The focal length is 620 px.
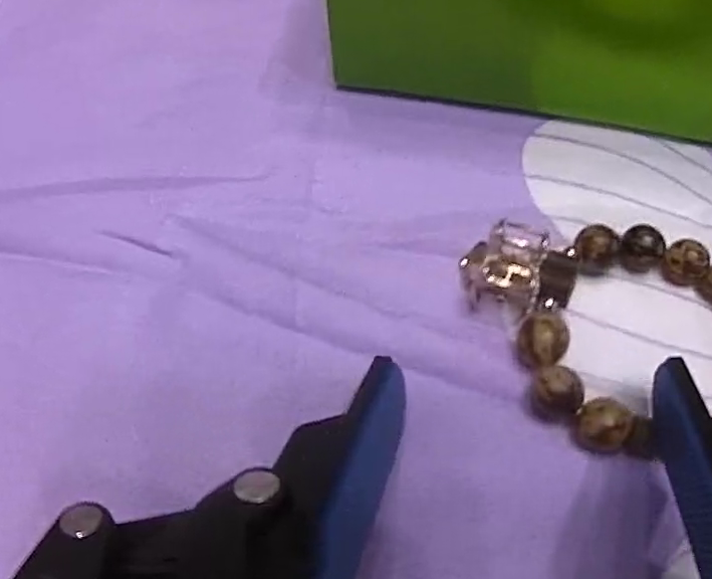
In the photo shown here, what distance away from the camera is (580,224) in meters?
0.146

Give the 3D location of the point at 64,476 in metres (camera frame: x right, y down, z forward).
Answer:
(-0.071, 0.044, 0.130)

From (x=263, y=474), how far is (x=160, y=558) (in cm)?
2.1

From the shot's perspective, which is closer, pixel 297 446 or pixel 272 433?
pixel 297 446

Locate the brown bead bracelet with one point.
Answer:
(651, 338)

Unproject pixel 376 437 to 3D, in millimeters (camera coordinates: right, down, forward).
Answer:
(3, 26, 106)

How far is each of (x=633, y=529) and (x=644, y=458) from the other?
0.054ft

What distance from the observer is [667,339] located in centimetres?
13.2

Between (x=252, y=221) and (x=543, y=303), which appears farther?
(x=252, y=221)

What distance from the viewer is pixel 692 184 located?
0.148 meters

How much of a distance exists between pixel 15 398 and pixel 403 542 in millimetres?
99

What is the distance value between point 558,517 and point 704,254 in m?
0.073

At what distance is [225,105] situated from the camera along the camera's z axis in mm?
168

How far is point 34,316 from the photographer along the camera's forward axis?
0.146 metres

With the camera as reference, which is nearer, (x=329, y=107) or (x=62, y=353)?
(x=62, y=353)

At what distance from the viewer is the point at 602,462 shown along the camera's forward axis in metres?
0.122

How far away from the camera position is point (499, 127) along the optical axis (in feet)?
0.522

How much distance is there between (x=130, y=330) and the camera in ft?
0.469
